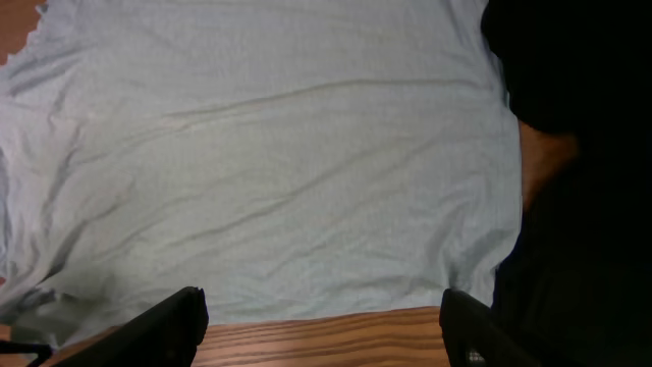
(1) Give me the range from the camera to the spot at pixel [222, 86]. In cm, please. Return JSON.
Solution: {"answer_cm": 39.9}
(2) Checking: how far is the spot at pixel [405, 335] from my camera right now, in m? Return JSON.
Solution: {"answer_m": 0.372}
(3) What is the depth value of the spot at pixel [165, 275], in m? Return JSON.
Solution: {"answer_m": 0.415}
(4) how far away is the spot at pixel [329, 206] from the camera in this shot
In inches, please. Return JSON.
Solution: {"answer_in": 15.0}
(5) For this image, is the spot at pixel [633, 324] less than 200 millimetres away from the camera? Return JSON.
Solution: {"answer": false}
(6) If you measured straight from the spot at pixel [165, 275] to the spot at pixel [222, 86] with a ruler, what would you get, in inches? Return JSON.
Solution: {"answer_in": 9.7}
